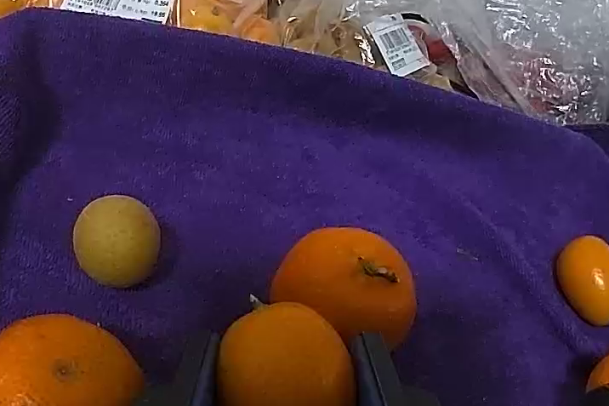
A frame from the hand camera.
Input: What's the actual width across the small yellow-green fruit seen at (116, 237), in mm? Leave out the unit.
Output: 26
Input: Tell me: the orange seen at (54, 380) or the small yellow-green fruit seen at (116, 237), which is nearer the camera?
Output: orange
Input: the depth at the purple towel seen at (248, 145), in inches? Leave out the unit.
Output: 8.8
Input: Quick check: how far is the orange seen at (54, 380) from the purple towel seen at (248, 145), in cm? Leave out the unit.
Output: 14.4
